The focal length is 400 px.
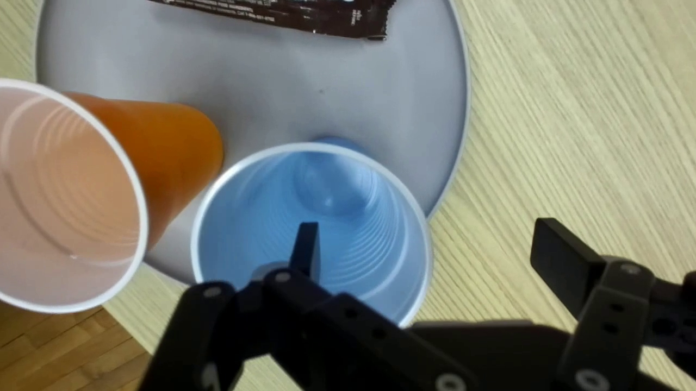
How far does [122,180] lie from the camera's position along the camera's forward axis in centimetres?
22.8

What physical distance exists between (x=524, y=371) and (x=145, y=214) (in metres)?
0.128

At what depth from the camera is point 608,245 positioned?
0.267m

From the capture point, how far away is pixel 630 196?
259 millimetres

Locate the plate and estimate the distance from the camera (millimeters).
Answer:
(353, 97), 252 millimeters

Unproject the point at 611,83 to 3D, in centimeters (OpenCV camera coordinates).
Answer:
(15.9, -6.8, 24.4)

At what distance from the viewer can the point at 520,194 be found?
26.3cm

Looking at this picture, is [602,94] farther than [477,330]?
Yes

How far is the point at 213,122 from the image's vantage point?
25.7 centimetres

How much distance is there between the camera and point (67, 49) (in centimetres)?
24.9

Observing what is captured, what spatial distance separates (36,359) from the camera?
1.359 metres

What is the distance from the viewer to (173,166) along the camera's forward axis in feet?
0.577

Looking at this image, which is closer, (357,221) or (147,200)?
(147,200)

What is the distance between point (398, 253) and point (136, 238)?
0.134 meters

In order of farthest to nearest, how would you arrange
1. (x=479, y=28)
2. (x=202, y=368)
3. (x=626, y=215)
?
(x=626, y=215) → (x=479, y=28) → (x=202, y=368)

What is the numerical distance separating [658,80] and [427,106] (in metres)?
0.139

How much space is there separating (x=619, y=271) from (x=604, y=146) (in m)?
0.167

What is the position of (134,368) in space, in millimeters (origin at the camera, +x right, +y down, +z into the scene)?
(-733, 588, 1354)
